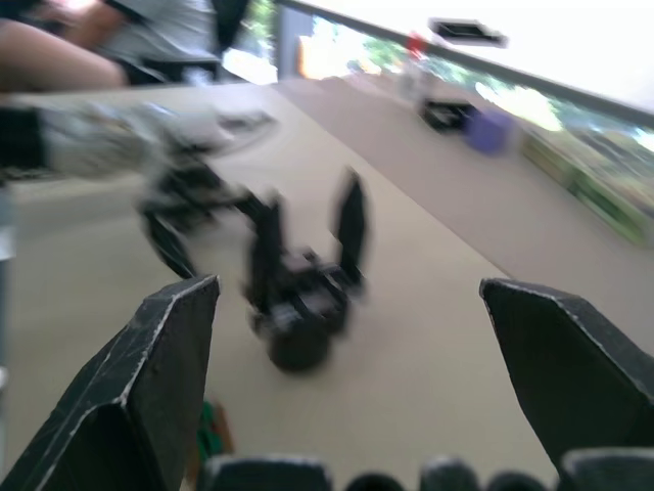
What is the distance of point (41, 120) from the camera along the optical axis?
0.33m

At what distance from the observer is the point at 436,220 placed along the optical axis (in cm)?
44.0

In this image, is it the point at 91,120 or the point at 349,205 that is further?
the point at 91,120

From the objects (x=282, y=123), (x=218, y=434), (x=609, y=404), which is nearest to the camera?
(x=609, y=404)

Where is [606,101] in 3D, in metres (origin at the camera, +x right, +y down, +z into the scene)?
(0.522, -0.275, 0.748)

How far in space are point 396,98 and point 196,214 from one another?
1.712 ft

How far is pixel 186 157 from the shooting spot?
0.36m

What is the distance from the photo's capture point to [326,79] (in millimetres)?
803

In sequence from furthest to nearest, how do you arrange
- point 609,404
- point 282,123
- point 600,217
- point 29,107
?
point 282,123 → point 600,217 → point 29,107 → point 609,404

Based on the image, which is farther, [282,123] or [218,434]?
[282,123]

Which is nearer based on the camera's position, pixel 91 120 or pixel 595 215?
pixel 91 120

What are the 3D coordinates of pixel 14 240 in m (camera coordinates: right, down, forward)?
(-0.280, -0.006, 0.350)

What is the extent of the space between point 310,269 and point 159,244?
0.13 m

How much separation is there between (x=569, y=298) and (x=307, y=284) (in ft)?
0.64

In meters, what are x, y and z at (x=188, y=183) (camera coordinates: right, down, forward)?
(-0.125, -0.056, 0.352)

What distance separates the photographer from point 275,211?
0.23 metres

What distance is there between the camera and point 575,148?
549mm

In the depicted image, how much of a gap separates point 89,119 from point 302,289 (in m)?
0.26

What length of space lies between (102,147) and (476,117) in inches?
19.44

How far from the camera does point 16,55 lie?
3.119 feet

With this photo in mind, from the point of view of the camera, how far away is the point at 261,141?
0.55 metres

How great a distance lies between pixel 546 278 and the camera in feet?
1.24

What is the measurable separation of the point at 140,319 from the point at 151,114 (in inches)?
13.85
